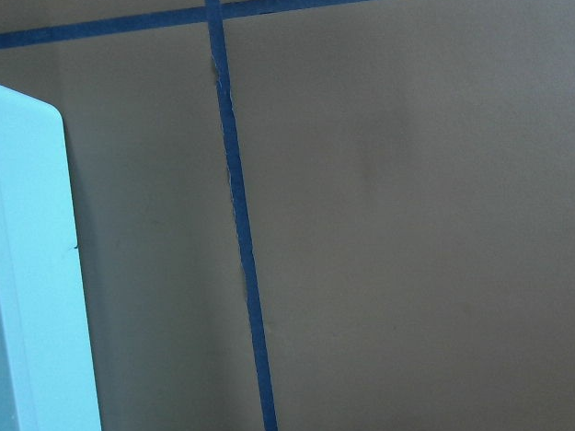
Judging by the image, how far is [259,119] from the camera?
0.30 meters

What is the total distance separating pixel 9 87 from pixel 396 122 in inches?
10.69

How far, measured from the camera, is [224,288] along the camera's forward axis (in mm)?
317

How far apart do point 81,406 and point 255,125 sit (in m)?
0.23

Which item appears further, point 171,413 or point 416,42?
point 171,413

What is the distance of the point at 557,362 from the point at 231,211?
0.28m

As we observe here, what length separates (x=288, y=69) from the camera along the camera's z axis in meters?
0.29

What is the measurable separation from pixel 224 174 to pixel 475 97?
0.610 ft

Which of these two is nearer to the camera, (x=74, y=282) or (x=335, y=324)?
(x=74, y=282)

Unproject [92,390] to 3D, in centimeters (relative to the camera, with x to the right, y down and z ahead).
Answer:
(-14.3, 12.8, 31.2)

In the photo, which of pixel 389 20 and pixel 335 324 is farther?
pixel 335 324

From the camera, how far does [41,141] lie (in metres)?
0.26

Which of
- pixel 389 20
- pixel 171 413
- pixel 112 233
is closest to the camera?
pixel 389 20

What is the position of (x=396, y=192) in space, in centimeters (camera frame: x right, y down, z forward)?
(7.9, -1.6, 30.8)

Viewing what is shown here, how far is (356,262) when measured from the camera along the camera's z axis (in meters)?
0.32

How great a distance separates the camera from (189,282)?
316 millimetres

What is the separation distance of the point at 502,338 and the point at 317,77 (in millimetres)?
239

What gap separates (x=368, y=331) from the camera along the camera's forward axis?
12.69 inches

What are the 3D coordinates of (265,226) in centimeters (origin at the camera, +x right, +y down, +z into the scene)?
(-1.6, 0.8, 31.1)

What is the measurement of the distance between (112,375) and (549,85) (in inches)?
15.14

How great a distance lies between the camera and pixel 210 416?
13.05 inches

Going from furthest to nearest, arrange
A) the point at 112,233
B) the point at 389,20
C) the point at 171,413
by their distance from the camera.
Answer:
the point at 171,413, the point at 112,233, the point at 389,20

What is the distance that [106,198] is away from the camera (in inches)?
12.10
